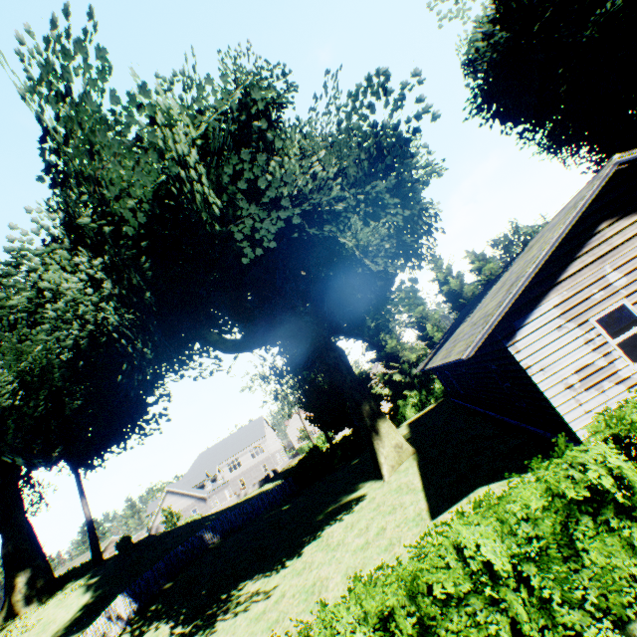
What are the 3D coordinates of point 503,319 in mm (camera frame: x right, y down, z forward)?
(5195, 42, 8961)

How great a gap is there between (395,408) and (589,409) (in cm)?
2479

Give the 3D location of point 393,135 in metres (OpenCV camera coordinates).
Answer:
(3.91, -9.50, 16.56)

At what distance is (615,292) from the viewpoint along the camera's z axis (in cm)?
845

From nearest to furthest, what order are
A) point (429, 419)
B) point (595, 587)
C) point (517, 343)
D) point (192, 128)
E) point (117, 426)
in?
point (595, 587)
point (517, 343)
point (192, 128)
point (429, 419)
point (117, 426)

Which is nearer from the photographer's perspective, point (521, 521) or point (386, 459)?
point (521, 521)

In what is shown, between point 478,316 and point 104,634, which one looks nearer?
point 478,316

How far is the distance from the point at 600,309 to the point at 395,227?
12.0 m

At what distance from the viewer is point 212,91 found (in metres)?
10.1

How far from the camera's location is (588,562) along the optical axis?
12.8 ft

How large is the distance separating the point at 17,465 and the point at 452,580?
36.8 meters

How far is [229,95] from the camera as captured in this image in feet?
36.3

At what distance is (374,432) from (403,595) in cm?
1440

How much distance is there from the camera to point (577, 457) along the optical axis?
4.73m

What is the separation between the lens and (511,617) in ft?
14.1

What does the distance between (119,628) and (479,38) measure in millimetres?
38520

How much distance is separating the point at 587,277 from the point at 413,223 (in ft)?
39.4

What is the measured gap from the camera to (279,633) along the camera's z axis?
340 inches

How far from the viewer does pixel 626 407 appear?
4.84 metres

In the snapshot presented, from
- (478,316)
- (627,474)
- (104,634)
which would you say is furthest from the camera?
(104,634)

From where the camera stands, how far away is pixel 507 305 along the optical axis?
852 centimetres

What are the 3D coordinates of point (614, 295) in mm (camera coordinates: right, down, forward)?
(7852, -620, 8445)

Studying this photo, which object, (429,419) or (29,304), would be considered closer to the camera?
(29,304)
